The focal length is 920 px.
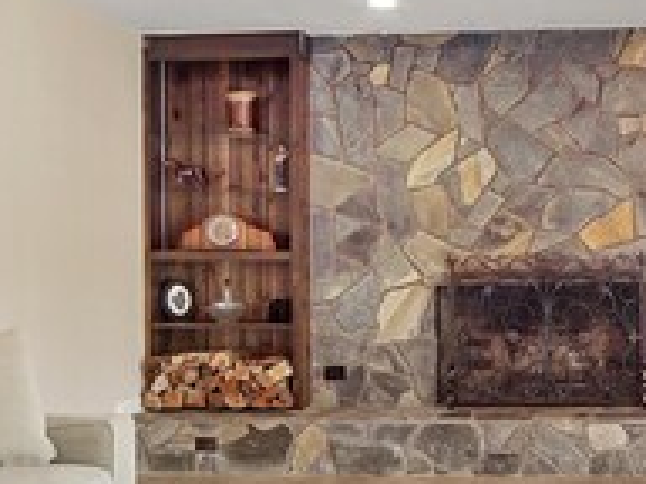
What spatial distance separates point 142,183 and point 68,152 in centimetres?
76

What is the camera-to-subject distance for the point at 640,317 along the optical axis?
509cm

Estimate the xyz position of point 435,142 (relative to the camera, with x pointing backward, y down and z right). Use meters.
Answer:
(-5.58, -0.60, 0.71)

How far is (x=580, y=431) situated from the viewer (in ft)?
16.1

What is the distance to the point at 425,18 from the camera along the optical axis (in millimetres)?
5260

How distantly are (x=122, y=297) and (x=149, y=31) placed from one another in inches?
61.8

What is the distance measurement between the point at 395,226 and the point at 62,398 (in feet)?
6.56

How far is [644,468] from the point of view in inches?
188

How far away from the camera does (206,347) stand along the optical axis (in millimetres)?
6074

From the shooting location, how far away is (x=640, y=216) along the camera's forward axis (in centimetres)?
519

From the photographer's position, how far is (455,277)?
17.9ft

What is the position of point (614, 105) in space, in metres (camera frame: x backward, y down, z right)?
(-5.27, -0.82, 1.74)

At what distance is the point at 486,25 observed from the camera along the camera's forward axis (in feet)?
17.4

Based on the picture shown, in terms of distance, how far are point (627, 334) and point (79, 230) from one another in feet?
10.00

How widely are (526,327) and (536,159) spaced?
1008mm

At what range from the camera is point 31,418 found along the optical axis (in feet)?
11.7

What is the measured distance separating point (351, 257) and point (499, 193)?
3.20 feet

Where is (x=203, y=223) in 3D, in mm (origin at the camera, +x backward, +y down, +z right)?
(-5984, -106, -657)
